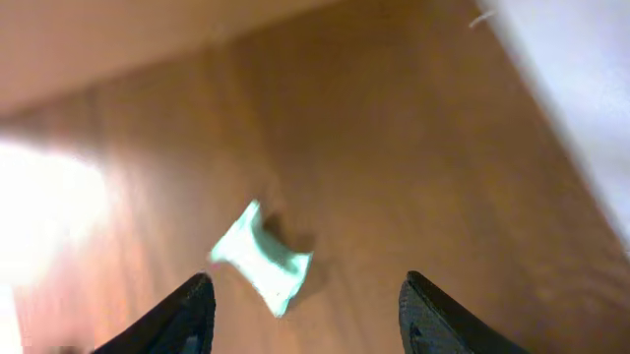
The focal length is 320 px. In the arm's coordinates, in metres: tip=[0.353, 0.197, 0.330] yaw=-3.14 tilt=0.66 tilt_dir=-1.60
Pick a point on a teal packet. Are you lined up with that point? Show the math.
Teal packet: at (261, 258)
Where the gripper would land, going straight down: (307, 256)
Offset right in the image: about -0.056 m
Offset up in the image: about -0.002 m
Image right, in the arm's axes = (cos(yaw), sin(yaw)) = (cos(-3.14), sin(-3.14)) = (-1.000, -0.002)
Image up, in the arm's axes = (-sin(yaw), cos(yaw)) = (0.002, -1.000)
Move = offset right * image right + offset up * image up = -0.056 * (-1.000, -0.002) + (-0.002) * (0.002, -1.000) = (0.056, 0.002) m
Target = tip + move = (0.353, 0.197) + (0.056, 0.002) = (0.409, 0.199) m
Length of the move = sqrt(0.056^2 + 0.002^2) = 0.056 m
Lined up (within 0.02 m)? 0.056 >= 0.02, so no
